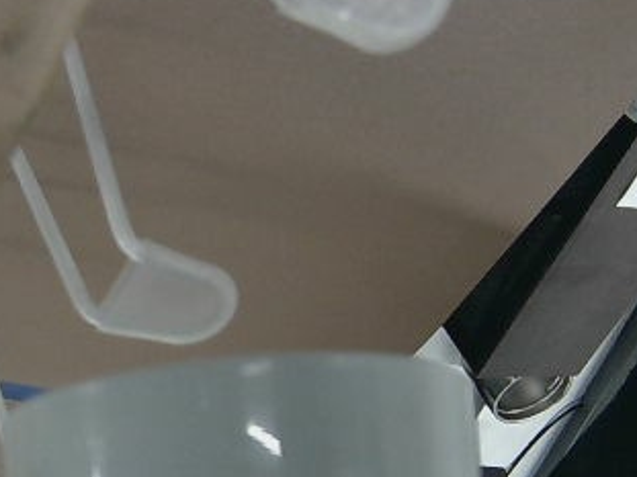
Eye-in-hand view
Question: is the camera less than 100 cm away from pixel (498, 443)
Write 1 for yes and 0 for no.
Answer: 1

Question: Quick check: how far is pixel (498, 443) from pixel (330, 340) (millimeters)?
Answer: 367 mm.

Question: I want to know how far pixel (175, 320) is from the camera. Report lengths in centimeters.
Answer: 16.8 cm.

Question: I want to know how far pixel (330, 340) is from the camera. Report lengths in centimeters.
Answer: 44.9 cm.

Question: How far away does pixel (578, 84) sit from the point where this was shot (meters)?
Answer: 0.402 m.

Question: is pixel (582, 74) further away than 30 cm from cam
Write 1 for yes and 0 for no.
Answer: 1

